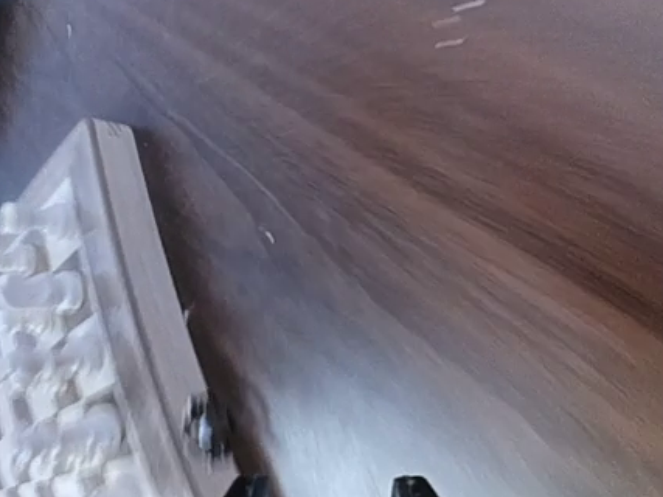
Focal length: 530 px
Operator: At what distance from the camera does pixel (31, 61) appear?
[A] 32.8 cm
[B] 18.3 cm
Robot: [A]
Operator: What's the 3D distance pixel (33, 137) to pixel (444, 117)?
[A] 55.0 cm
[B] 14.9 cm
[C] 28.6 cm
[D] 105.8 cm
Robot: [C]
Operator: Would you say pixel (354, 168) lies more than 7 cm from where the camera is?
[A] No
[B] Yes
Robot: [B]
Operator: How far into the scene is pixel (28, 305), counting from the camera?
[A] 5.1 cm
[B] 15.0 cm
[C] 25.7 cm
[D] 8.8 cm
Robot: [C]
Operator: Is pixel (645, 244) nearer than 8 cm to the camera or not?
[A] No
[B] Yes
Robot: [A]
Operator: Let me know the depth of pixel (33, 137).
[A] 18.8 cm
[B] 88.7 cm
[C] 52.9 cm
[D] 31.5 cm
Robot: [D]
